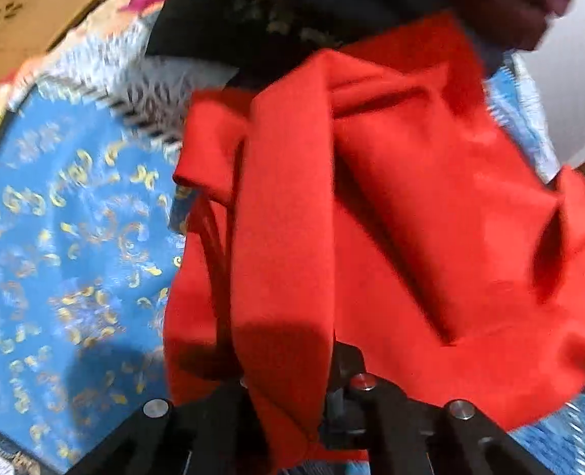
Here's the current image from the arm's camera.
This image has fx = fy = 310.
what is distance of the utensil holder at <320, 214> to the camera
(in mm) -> This photo doesn't show any utensil holder.
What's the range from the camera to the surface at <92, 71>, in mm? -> 145 millimetres
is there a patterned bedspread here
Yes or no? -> Yes
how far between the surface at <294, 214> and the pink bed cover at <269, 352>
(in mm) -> There isn't a pink bed cover in this view.
